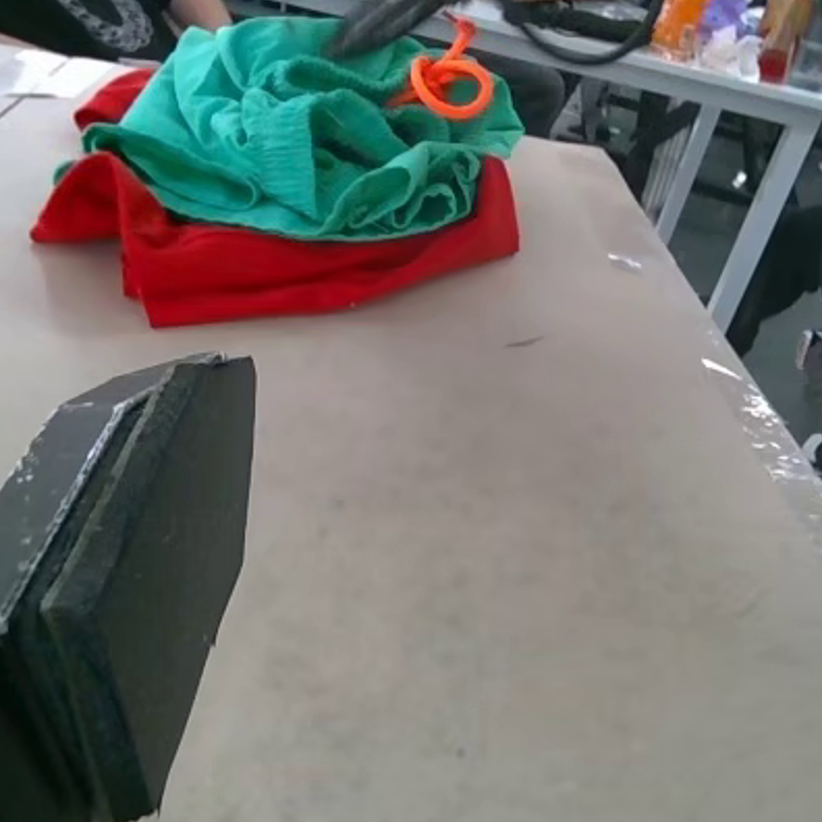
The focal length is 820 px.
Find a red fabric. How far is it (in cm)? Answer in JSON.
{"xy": [198, 272], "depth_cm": 32.6}
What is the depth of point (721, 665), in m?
0.226
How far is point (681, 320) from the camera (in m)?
0.408
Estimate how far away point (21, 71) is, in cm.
53.1
